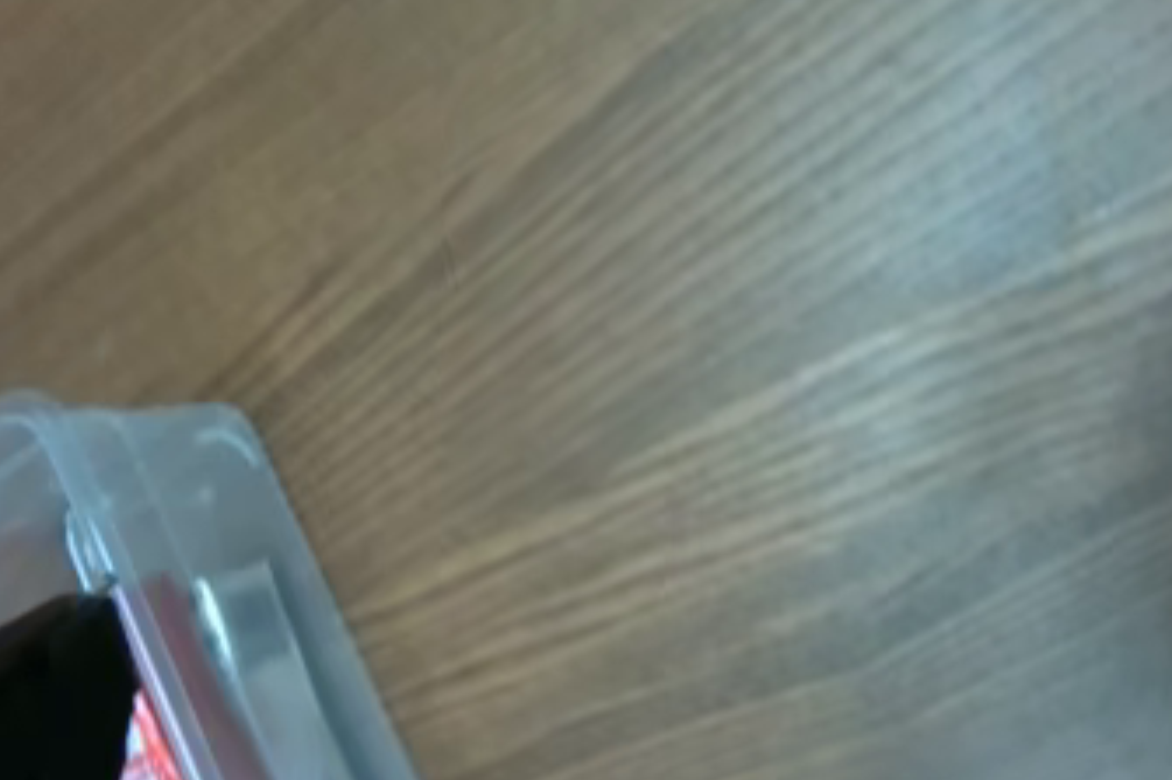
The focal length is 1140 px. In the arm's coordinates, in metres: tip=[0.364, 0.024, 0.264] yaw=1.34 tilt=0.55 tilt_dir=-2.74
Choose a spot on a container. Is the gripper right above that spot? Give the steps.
Container: pixel (271, 722)
Spot straight below the gripper: (961, 367)
Offset right in the image ≈ -0.217 m
Offset up in the image ≈ -0.124 m
Image right, in the arm's axes = (cos(yaw), sin(yaw)) = (cos(1.34), sin(1.34)) = (0.229, 0.973)
Image up, in the arm's axes = (-sin(yaw), cos(yaw)) = (-0.973, 0.229)
Move = offset right × image right + offset up × image up = -0.217 × (0.229, 0.973) + (-0.124) × (-0.973, 0.229) = (0.071, -0.240) m
Target = tip + move = (0.364, 0.024) + (0.071, -0.240) = (0.435, -0.216) m
Length of the move = √(0.071² + (-0.240)²) = 0.250 m
Lined up (within 0.02 m)? 0.250 ≥ 0.02, so no
